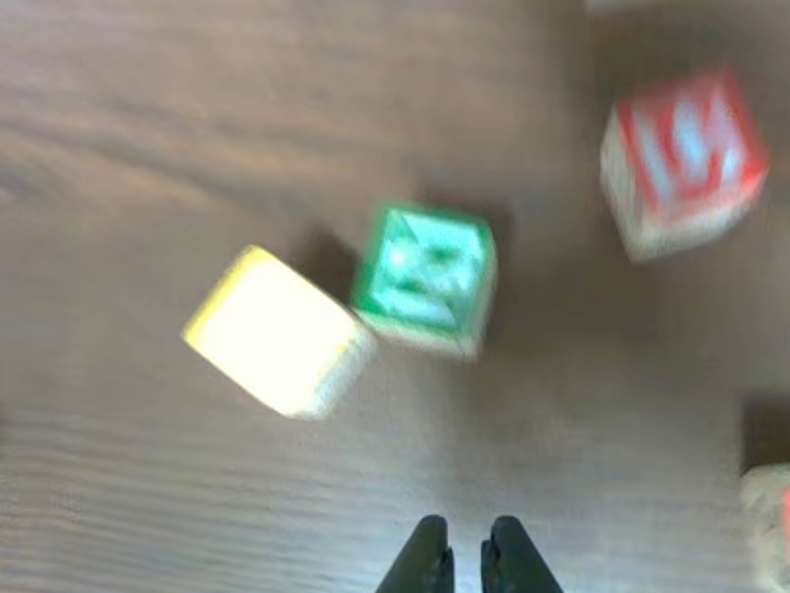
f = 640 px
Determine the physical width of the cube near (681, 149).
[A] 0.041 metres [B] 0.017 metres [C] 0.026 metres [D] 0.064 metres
[A]
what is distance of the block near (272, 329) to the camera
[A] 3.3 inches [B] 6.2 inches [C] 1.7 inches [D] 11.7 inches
[B]
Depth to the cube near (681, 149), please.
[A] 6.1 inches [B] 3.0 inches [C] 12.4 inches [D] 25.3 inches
[A]
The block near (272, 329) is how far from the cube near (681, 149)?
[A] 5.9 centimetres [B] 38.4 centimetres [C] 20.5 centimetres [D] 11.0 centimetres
[D]
